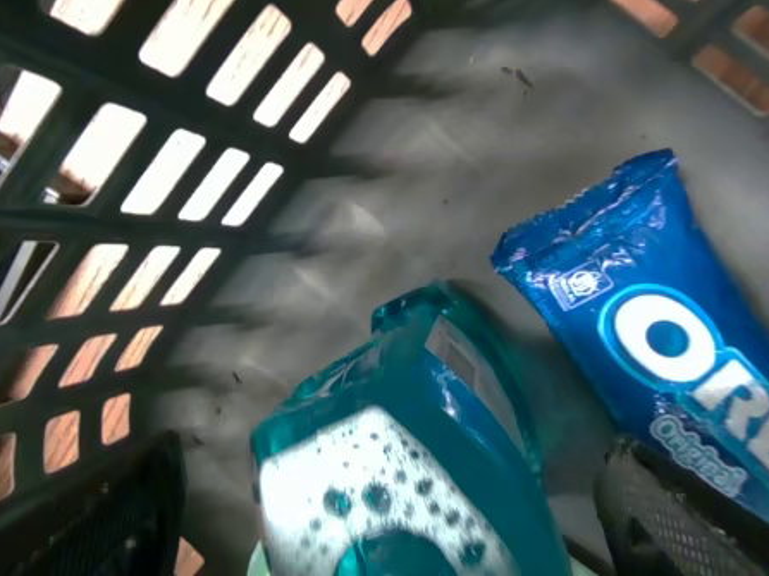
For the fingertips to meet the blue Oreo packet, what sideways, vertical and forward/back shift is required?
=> Right 6.7cm; up 0.0cm; forward 7.6cm
